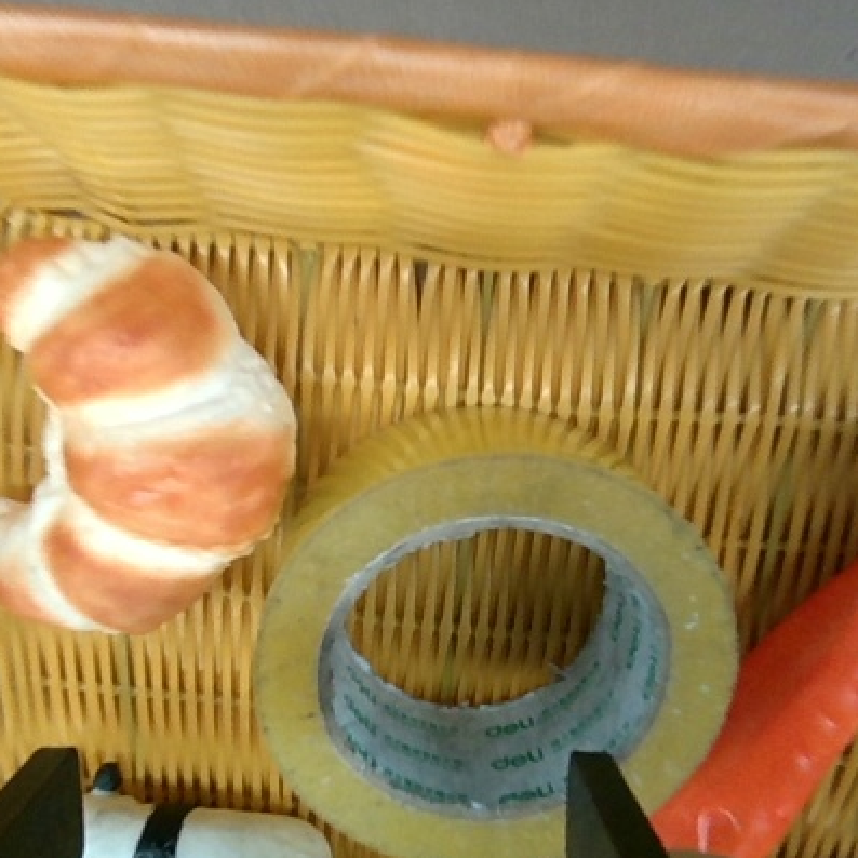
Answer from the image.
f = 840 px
1. Up or down, and how much, to bring the fingers in line with the basket near (770, 286) in the wrist camera picture in millimeters?
up 108
2. How far sideways must you move the gripper to be aligned with the tape near (444, 787) in millimeters?
right 28
3. How far is the tape near (444, 787) in front of your fingers, counting only the gripper's forward direction in millimeters?
53
4. Operator here: in the gripper camera, should I jog up or down to aim at the croissant near (169, 431)?
up
5. Along the direction of approach, how far does the croissant near (169, 431) lie ahead of the tips in millimeters?
22
6. Tool tip moves 110 millimeters along its heading. Still short of the basket near (770, 286) afterwards?
no
